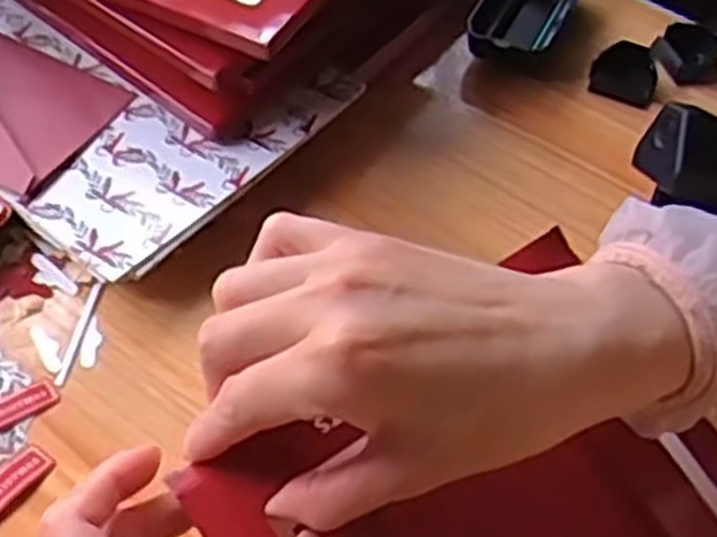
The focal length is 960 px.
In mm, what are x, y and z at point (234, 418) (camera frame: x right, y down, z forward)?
(-38, 46, 300)

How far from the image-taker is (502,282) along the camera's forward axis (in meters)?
0.311

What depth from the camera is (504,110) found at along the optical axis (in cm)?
56.5

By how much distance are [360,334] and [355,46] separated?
325 millimetres

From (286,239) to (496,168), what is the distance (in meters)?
0.230

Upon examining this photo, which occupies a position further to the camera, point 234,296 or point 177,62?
point 177,62

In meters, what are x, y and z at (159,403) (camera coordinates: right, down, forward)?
(-0.089, 0.061, 0.438)

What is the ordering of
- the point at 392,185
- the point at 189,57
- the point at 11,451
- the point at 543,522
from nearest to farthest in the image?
1. the point at 543,522
2. the point at 11,451
3. the point at 189,57
4. the point at 392,185

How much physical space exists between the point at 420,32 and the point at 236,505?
34.8cm

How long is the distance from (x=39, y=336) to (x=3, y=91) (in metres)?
0.140

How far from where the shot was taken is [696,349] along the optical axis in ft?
1.020

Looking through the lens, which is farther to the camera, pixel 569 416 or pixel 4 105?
pixel 4 105

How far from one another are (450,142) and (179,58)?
0.159 m

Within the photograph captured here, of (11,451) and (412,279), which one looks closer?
(412,279)

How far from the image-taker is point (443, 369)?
0.281 metres

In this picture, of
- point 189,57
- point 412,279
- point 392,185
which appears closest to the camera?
point 412,279

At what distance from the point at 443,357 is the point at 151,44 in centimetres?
28.0

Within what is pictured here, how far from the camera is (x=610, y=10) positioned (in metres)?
0.616

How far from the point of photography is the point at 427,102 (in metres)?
0.562

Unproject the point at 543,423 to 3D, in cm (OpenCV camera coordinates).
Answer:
(5.8, 4.9, 29.8)

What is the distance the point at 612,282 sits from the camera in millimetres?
317

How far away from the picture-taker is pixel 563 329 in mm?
298

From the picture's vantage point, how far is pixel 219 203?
0.482 m
